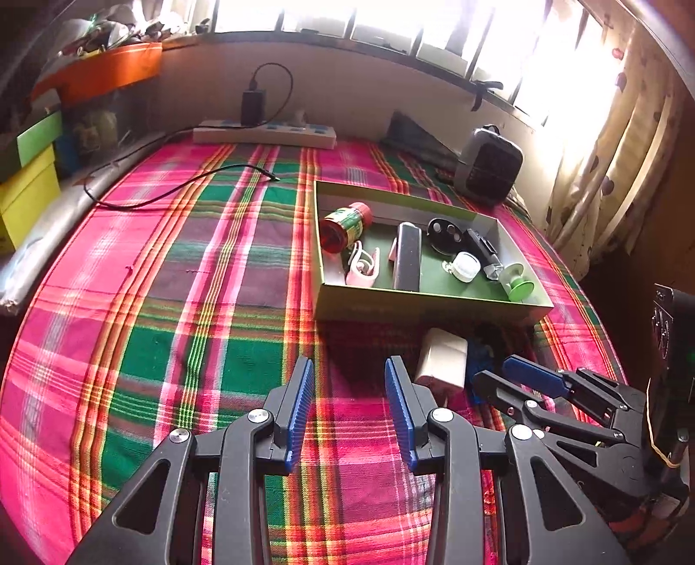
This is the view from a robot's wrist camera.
**Between the plaid cloth seen at <174, 304> and the spot at pixel <342, 525>, what's the distance?**
approximately 0.180 m

**Between the spot at pixel <397, 280> and the spot at pixel <418, 267>, what's the distance?**
approximately 0.024 m

**Between the spot at pixel <207, 372> and the spot at pixel <493, 187>, what's the distance?**
approximately 0.495 m

**Between the spot at pixel <435, 427> and the spot at pixel <419, 121>, what's the distance?**
approximately 0.602 m

